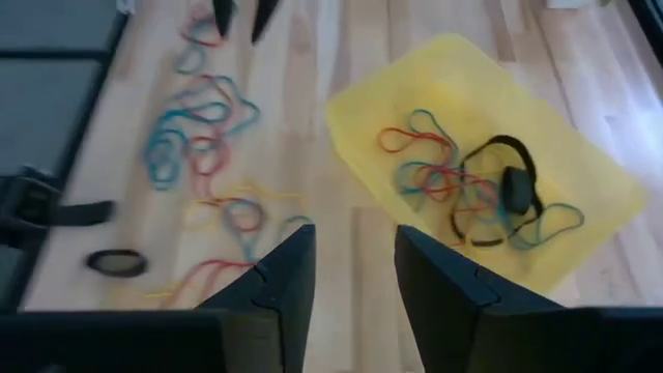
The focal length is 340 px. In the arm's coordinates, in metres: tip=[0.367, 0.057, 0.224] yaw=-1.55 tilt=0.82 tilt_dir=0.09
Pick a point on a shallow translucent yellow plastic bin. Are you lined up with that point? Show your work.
Shallow translucent yellow plastic bin: at (445, 81)
Where the gripper would land, going straight down: (361, 314)
Offset right in the picture ≈ 0.118 m
Offset up in the picture ≈ 0.275 m
Picture right, in the arm's axes = (cos(yaw), sin(yaw)) = (cos(-1.55), sin(-1.55)) = (0.021, -1.000)
Picture up, in the arm's axes = (-sin(yaw), cos(yaw)) = (1.000, 0.021)
Move = offset right · picture right + offset up · picture up = 0.118 · (0.021, -1.000) + 0.275 · (1.000, 0.021) = (0.277, -0.112) m
Goal = tip + move = (0.367, 0.057) + (0.277, -0.112) = (0.644, -0.055) m
Distance to move = √(0.277² + (-0.112)²) = 0.299 m
Lined up (within 0.02 m)? 0.299 ≥ 0.02, so no
